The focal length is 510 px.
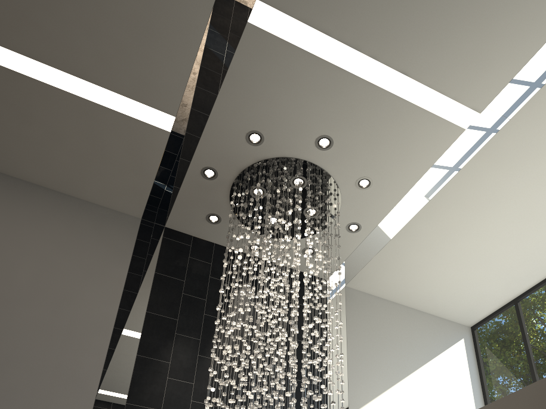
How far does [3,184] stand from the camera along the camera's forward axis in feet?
19.8

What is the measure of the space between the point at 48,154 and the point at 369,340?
14.8 feet

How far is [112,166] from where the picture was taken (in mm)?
5975

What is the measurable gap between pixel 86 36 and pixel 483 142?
3.88 meters

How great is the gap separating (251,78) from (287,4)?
73cm

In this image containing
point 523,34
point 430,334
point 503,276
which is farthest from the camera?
point 430,334

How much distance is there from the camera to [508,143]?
17.9ft

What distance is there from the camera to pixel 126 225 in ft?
20.9

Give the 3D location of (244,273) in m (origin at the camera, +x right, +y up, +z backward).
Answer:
(-0.27, -0.66, -5.00)

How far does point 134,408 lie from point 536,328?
5.31 meters

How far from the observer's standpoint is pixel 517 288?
712 cm

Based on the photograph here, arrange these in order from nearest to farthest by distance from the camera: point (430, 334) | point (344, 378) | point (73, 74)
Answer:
point (73, 74) < point (344, 378) < point (430, 334)

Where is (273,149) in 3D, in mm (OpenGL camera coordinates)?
(8, 556, -5684)

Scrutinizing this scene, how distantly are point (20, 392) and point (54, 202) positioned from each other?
2.35 meters

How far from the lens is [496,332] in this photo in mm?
7358

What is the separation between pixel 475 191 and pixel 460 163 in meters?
0.47

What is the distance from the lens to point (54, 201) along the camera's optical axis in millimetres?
6170

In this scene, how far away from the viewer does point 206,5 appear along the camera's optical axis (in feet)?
15.4

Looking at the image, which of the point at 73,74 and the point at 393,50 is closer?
the point at 393,50

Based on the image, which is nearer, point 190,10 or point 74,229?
point 190,10

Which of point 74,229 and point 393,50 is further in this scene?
point 74,229

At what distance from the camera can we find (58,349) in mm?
5008

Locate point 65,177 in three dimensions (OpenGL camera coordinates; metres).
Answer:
(-2.36, 0.28, -6.13)
